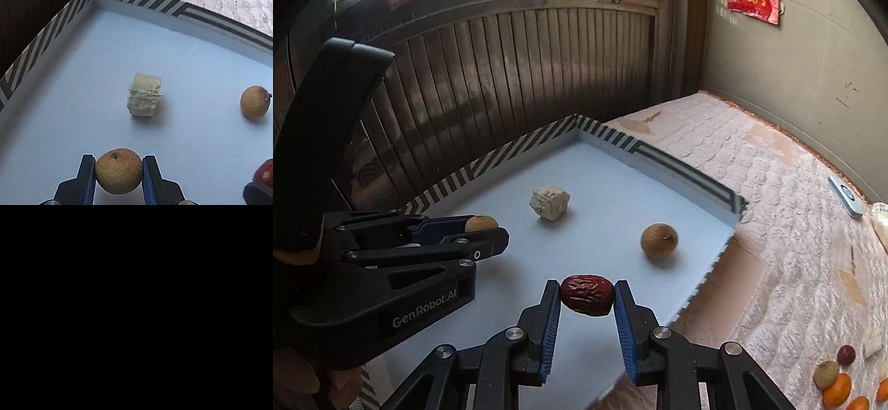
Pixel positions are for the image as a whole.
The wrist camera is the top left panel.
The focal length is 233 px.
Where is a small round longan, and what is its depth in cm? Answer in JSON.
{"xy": [118, 176], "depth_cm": 10.5}
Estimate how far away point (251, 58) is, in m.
0.216
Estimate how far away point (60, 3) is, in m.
0.416
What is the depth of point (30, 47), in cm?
15.1
